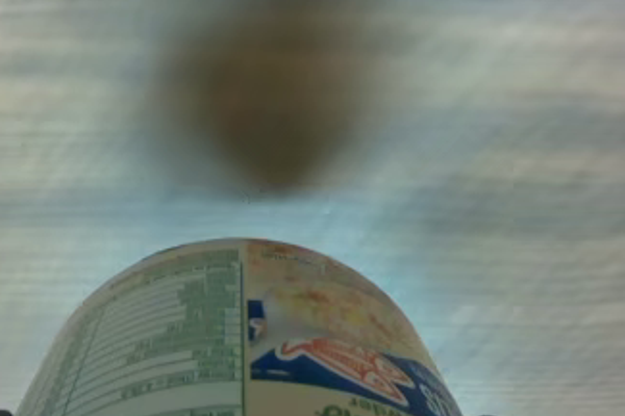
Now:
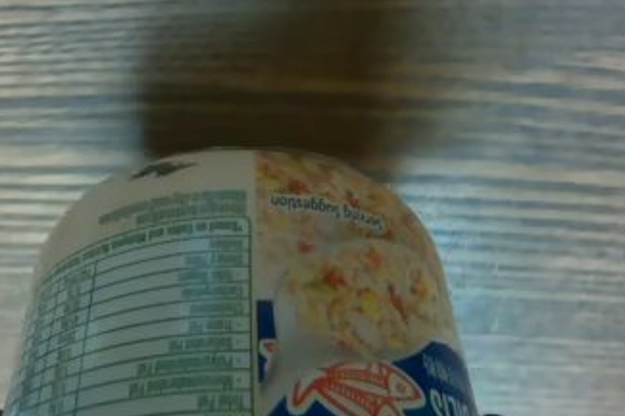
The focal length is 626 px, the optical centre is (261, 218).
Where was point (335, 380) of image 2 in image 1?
moved
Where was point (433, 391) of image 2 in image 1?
on the gripper
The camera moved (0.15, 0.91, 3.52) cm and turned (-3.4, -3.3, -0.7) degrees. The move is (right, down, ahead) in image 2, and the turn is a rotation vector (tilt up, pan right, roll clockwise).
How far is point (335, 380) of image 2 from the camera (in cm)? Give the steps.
In image 1: it moved, so can't triangulate
Depth: about 6.5 cm
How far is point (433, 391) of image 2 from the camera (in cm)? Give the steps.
In image 1: it moves with the camera, so can't triangulate
Depth: about 7.0 cm
